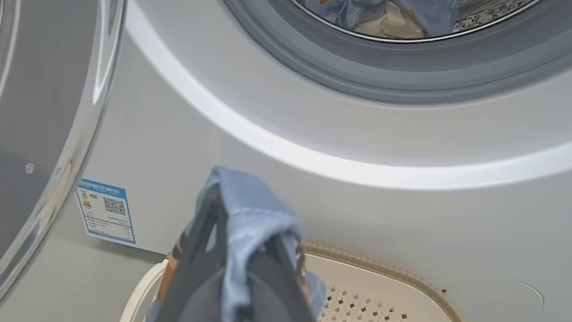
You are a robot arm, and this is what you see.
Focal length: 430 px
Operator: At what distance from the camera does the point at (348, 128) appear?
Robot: 0.382 m.
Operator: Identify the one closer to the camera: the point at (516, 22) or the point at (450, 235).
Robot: The point at (516, 22).
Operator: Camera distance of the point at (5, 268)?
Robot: 0.157 m.
